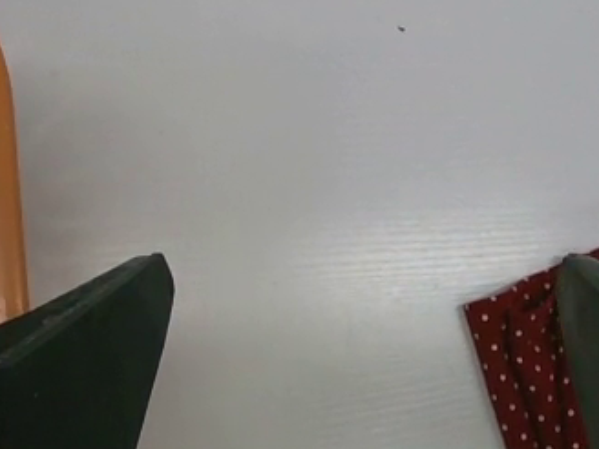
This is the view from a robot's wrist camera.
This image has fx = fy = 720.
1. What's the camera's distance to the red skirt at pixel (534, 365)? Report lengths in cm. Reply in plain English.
The distance from the camera to the red skirt at pixel (534, 365) is 39 centimetres.
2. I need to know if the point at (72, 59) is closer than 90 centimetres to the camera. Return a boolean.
True
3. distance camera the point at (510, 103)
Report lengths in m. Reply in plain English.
From the lens, the point at (510, 103) is about 0.43 metres away.
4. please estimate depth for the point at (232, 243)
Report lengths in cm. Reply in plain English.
The depth of the point at (232, 243) is 38 centimetres.
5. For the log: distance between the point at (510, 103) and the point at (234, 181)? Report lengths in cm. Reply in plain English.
The vector from the point at (510, 103) to the point at (234, 181) has a length of 18 centimetres.
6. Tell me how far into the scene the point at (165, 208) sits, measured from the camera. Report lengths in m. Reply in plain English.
The range from the camera to the point at (165, 208) is 0.38 metres.
